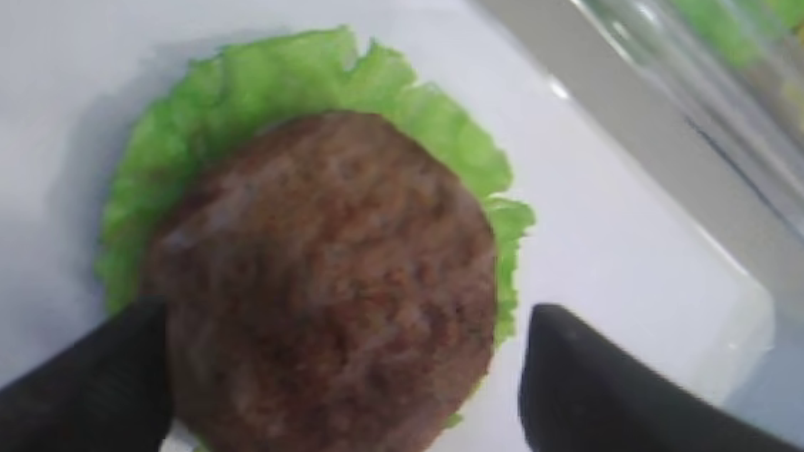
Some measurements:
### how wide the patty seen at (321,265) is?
8.8 cm

